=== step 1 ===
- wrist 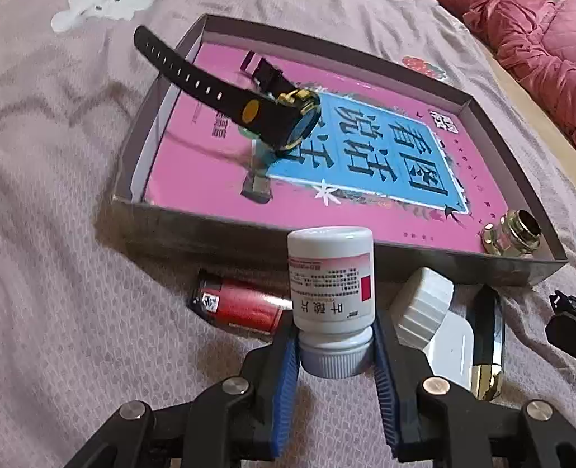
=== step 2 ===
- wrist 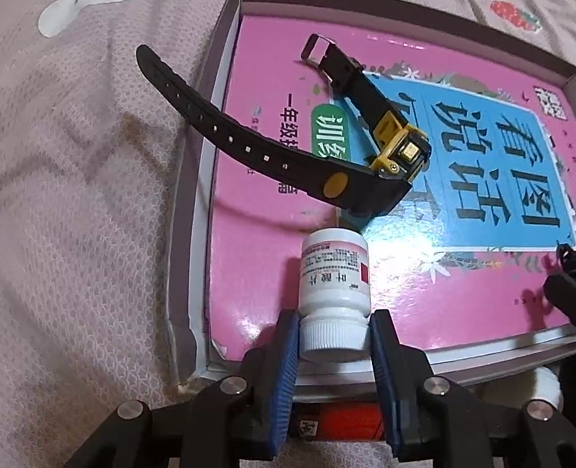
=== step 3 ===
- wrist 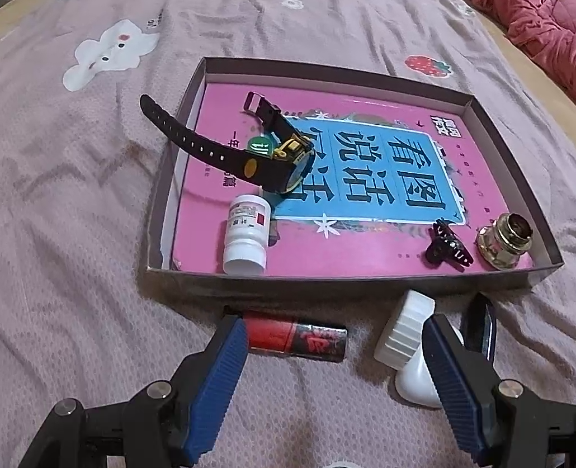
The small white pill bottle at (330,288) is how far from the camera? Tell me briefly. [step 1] Its depth is about 9.7 centimetres.
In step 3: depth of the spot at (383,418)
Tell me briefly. Depth: 18.0 centimetres.
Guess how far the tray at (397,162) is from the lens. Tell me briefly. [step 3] Looks like 28.8 centimetres.
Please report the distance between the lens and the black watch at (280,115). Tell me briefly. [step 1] Maybe 18.4 centimetres.
